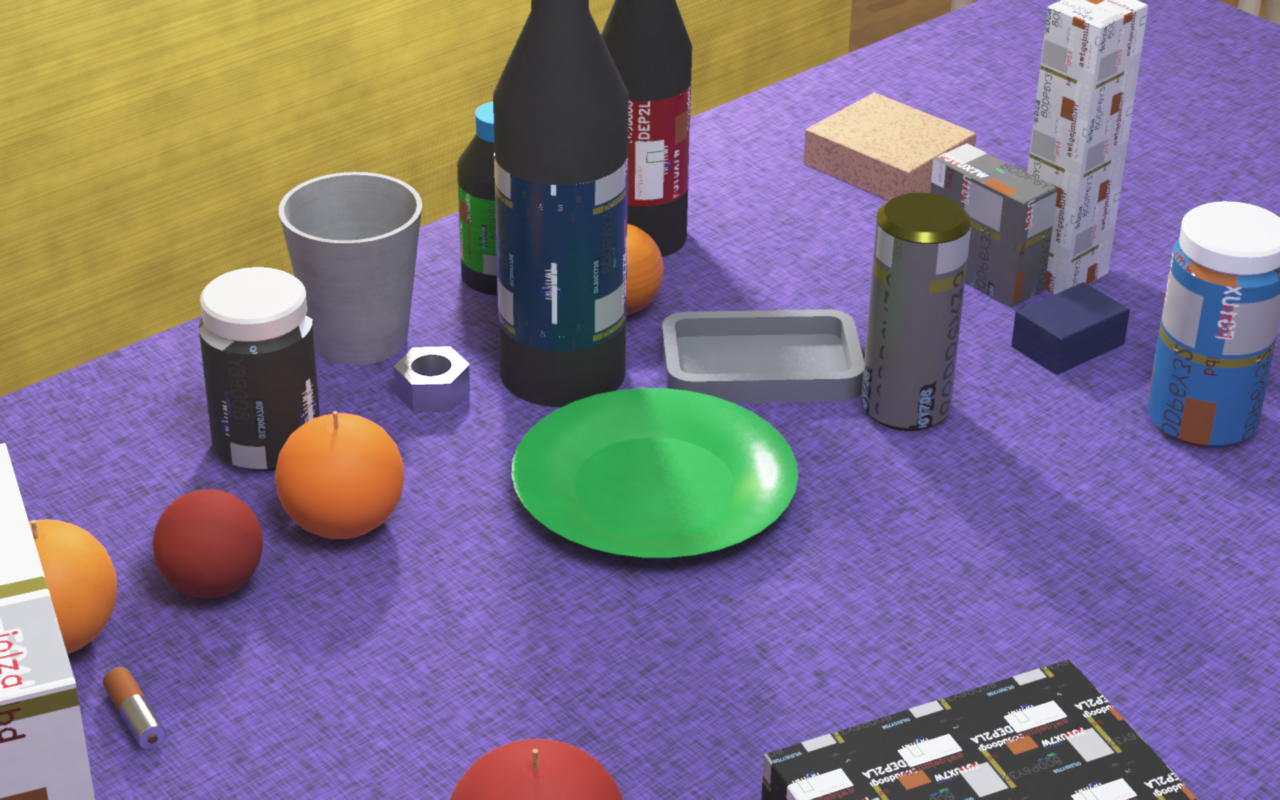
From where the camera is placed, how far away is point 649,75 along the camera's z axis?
1427 mm

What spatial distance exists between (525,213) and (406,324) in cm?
14.8

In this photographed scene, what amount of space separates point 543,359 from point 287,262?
56.3 cm

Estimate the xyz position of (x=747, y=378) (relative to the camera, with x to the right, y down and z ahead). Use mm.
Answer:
(64, -13, 1360)

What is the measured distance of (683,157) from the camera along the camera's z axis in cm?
147.6

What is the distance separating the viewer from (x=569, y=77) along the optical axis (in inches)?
49.26

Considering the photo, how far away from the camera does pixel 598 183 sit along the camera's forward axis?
128.3 cm

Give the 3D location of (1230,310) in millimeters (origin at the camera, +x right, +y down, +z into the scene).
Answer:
(327, -50, 1276)

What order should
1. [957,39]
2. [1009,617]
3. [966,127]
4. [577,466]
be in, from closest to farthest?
[1009,617], [577,466], [966,127], [957,39]

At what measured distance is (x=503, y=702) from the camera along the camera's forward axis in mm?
1148

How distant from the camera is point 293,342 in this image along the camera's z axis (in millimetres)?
1262

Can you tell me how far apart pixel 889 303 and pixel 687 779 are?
32.8 cm

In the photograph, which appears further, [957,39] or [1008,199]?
[957,39]

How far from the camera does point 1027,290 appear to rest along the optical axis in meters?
1.46

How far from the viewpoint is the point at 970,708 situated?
41.63 inches

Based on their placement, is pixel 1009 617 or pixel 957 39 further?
pixel 957 39

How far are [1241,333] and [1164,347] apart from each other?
0.162ft
